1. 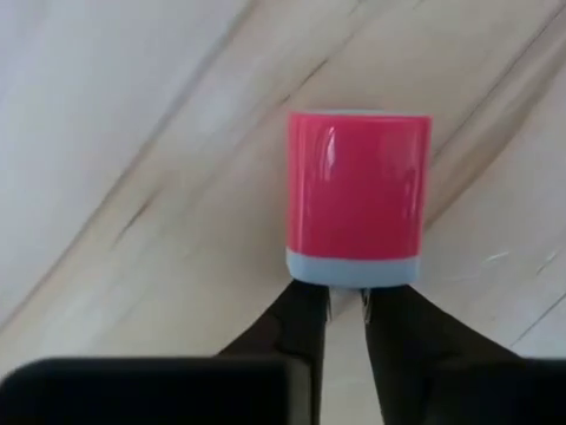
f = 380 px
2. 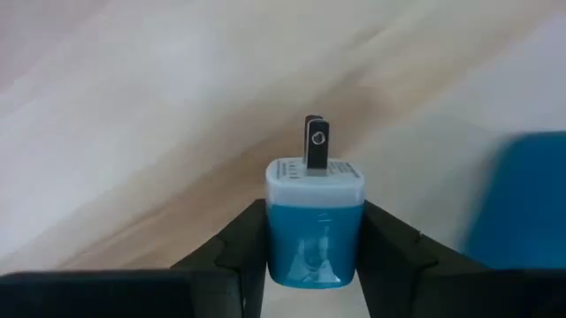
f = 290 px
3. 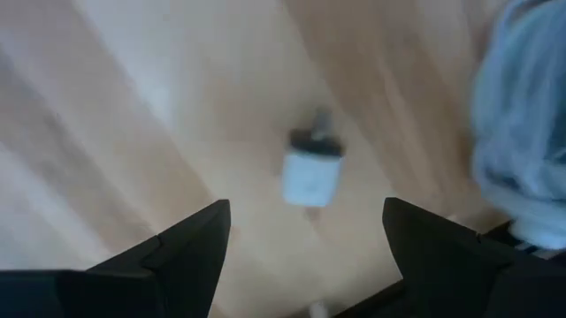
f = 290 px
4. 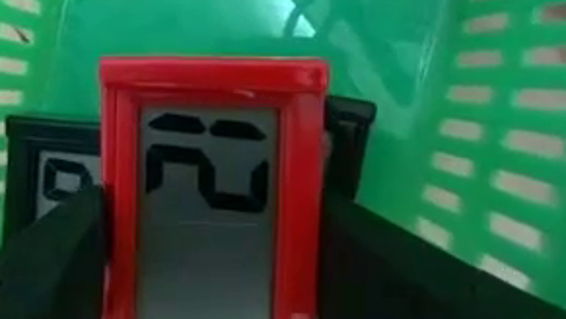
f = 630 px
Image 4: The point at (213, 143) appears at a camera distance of 10.2 centimeters.
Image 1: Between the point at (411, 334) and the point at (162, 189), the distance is 6.9 centimeters.
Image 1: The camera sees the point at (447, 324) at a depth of 6.8 centimeters.
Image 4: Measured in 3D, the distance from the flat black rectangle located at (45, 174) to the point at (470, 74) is 8.7 centimeters.
